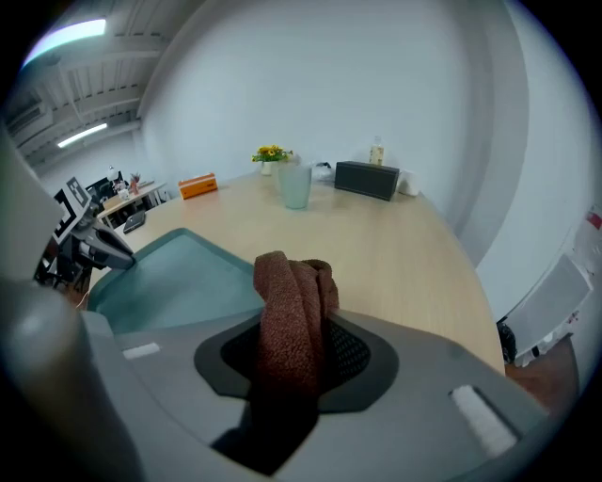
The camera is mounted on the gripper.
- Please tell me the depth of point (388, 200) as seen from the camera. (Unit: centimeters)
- Somewhere near 40.2 centimeters.
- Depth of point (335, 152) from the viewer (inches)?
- Estimated at 26.8 inches.
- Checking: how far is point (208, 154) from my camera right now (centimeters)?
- Somewhere near 112.3 centimeters.
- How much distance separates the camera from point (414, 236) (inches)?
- 9.4 inches, roughly.
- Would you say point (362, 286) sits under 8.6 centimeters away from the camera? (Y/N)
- N
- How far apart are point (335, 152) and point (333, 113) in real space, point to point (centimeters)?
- I get 20.5 centimeters.
